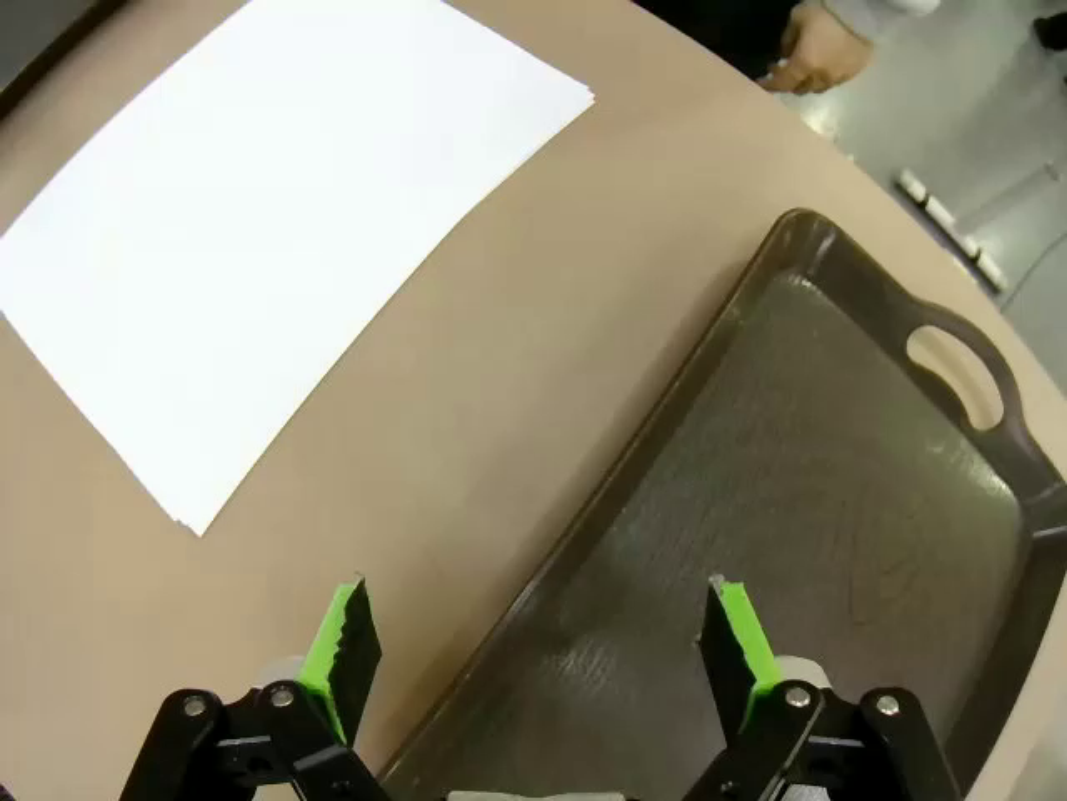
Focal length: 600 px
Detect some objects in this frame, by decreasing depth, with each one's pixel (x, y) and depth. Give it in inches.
1. dark brown serving tray: [799, 454], 10.6 in
2. white paper stack: [205, 259], 9.8 in

